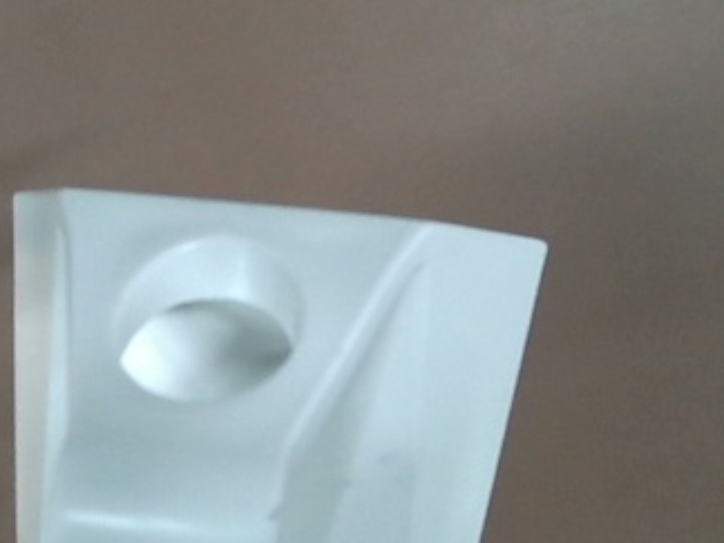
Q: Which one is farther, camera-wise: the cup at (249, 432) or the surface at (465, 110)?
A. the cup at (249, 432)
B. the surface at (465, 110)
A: B
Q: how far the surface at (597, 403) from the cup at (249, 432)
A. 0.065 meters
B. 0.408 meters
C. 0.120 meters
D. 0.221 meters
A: B
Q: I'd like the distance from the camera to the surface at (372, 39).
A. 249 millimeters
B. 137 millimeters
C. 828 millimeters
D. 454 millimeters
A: D
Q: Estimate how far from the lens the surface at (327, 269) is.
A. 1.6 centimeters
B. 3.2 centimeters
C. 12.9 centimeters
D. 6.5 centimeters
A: C
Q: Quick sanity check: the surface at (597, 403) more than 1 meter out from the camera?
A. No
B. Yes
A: A
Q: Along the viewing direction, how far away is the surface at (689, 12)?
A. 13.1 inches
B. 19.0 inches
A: B
